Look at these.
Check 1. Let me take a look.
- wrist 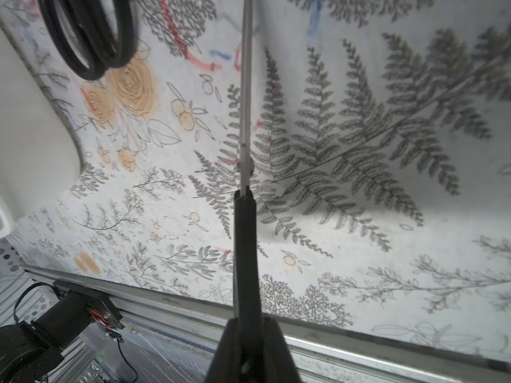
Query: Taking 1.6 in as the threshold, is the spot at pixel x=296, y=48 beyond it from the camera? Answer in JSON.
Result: {"answer": true}
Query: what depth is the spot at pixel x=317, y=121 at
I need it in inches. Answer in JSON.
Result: {"answer_in": 4.1}
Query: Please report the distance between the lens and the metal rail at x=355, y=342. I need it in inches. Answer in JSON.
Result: {"answer_in": 6.5}
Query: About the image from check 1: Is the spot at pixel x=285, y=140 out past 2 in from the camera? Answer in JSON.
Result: {"answer": true}
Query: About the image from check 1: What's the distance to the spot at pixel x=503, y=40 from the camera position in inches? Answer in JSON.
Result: {"answer_in": 2.8}
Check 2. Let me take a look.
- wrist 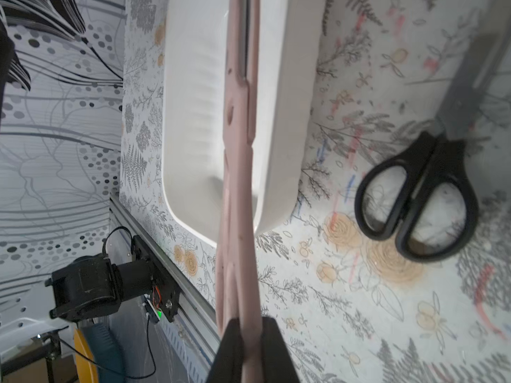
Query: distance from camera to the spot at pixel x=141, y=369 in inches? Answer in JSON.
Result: {"answer_in": 22.1}
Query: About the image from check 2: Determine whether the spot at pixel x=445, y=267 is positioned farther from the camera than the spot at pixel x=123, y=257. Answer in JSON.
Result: {"answer": false}
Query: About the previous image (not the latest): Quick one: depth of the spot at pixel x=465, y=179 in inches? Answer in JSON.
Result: {"answer_in": 3.5}
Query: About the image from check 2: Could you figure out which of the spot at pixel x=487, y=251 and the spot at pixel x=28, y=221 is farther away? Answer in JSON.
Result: {"answer": "spot at pixel x=28, y=221"}
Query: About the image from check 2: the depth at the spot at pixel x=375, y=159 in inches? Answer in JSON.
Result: {"answer_in": 6.9}
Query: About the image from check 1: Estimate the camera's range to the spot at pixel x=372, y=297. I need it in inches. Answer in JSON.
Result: {"answer_in": 5.3}
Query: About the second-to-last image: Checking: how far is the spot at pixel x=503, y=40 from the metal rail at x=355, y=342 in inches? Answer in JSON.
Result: {"answer_in": 6.6}
